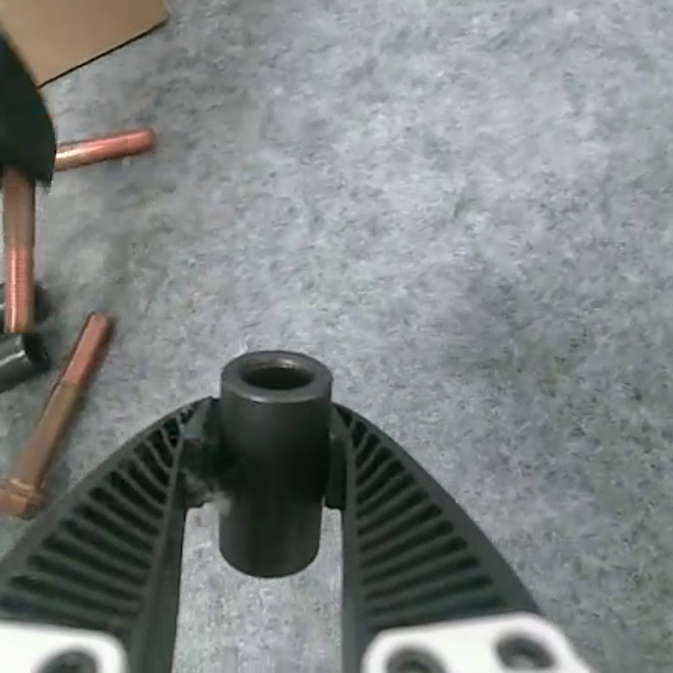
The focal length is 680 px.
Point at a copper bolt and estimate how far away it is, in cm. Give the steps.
Location: (18, 491)
Edge pixels: (11, 514), (109, 318)
Size in the image = √((109 - 11)² + (514 - 318)²) = 219 px
Physical size ≈ 7.3 cm
Depth = focal length · physical size / size in the image = 680 · 7.3 / 219 = 22.7 cm
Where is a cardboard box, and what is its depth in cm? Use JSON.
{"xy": [73, 0], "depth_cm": 27.1}
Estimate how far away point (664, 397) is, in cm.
20.3
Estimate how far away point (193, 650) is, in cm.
21.2
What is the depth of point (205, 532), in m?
0.22
